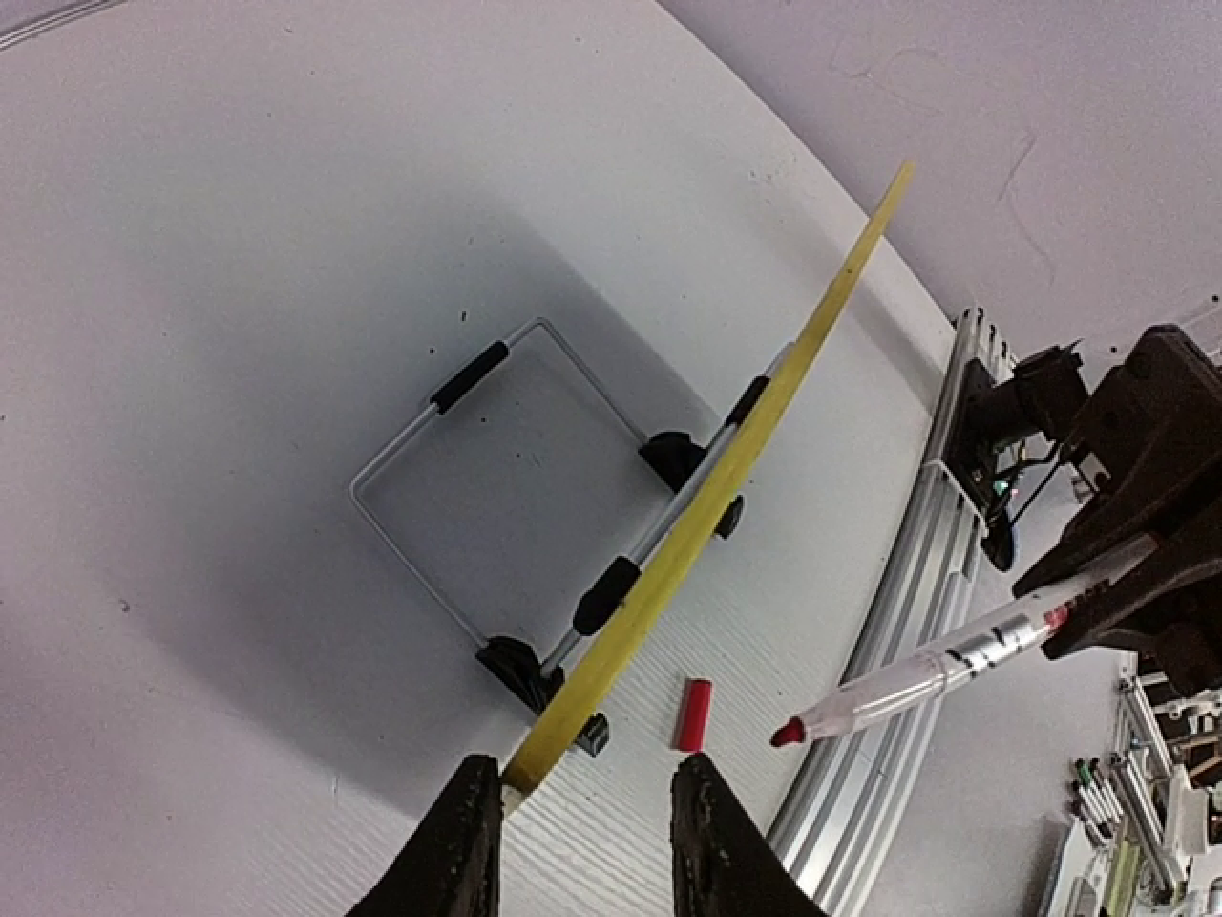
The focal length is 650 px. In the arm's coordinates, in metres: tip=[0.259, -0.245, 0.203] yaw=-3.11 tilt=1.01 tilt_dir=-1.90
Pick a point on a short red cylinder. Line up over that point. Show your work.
Short red cylinder: at (697, 702)
Where the gripper would land: (369, 750)
Offset right in the image ≈ 0.173 m
Offset up in the image ≈ 0.032 m
Image right, in the arm's axes = (cos(yaw), sin(yaw)) = (cos(-3.11), sin(-3.11)) = (-1.000, -0.032)
Image up, in the arm's axes = (-sin(yaw), cos(yaw)) = (0.032, -1.000)
Move = offset right × image right + offset up × image up = 0.173 × (-1.000, -0.032) + 0.032 × (0.032, -1.000) = (-0.172, -0.038) m
New position = tip + move = (0.259, -0.245) + (-0.172, -0.038) = (0.087, -0.283) m
Distance to move = √((-0.172)² + (-0.038)²) = 0.176 m
Already lined up (within 0.02 m)? 0.176 ≥ 0.02, so no
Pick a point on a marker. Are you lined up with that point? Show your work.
Marker: at (1024, 621)
Where the gripper would land: (369, 750)
Offset right in the image ≈ 0.075 m
Offset up in the image ≈ 0.021 m
Image right, in the arm's axes = (cos(yaw), sin(yaw)) = (cos(-3.11), sin(-3.11)) = (-1.000, -0.032)
Image up, in the arm's axes = (-sin(yaw), cos(yaw)) = (0.032, -1.000)
Move = offset right × image right + offset up × image up = 0.075 × (-1.000, -0.032) + 0.021 × (0.032, -1.000) = (-0.074, -0.023) m
New position = tip + move = (0.259, -0.245) + (-0.074, -0.023) = (0.185, -0.268) m
Distance to move = √((-0.074)² + (-0.023)²) = 0.077 m
Lined up (within 0.02 m)? 0.077 ≥ 0.02, so no
